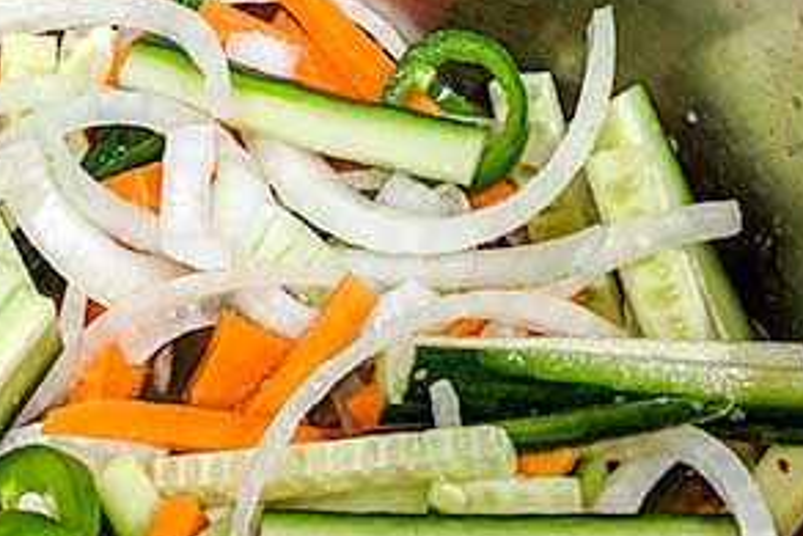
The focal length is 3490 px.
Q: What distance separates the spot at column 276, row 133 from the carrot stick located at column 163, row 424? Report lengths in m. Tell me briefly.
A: Looks like 0.080 meters.
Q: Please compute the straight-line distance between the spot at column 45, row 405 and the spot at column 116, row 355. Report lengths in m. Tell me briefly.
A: Around 0.018 meters, point to point.
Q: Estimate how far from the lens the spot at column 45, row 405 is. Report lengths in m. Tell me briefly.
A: About 0.680 meters.
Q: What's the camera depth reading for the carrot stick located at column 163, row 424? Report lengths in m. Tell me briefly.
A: Roughly 0.668 meters from the viewpoint.
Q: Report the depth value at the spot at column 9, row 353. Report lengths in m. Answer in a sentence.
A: I'd estimate 0.666 meters.
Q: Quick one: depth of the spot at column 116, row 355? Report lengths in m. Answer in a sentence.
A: Its depth is about 0.687 meters.
